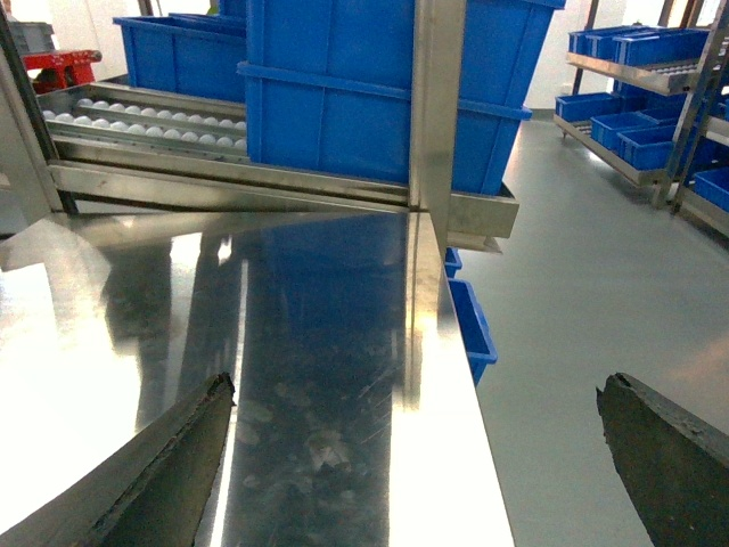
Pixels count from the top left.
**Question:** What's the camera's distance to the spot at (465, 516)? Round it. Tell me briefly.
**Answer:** From the viewpoint of this photo, the spot at (465, 516) is 29 cm away.

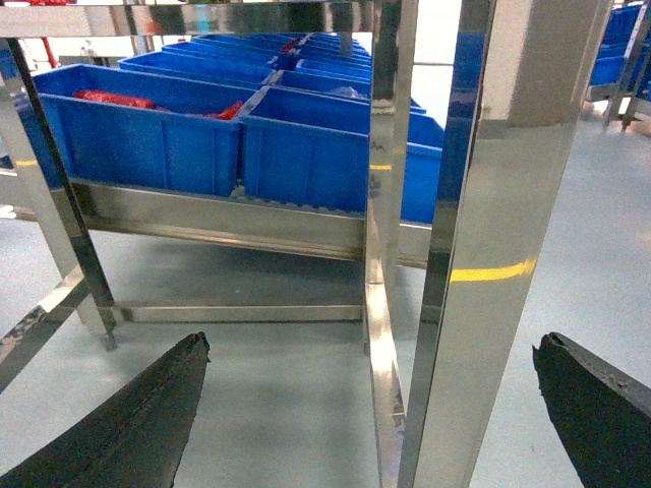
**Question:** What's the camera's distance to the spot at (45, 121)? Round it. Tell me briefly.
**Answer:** From the viewpoint of this photo, the spot at (45, 121) is 67 cm away.

